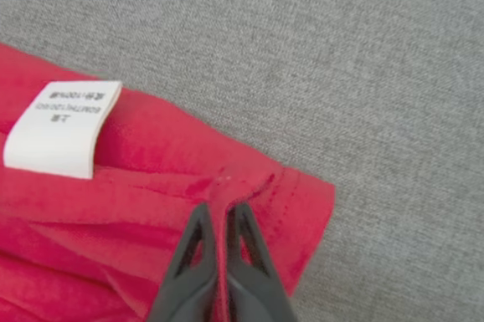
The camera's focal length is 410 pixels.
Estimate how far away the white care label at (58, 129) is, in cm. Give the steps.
Physical size ≈ 3.1 cm
Edges: (43, 173), (75, 81)
Size in the image = √((75 − 43)² + (173 − 81)²) = 97 px
Depth = focal length × physical size / size in the image = 410 × 3.1 / 97 = 13.1 cm
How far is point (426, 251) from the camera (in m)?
0.132
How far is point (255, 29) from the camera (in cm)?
14.1
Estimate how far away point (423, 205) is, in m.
0.133
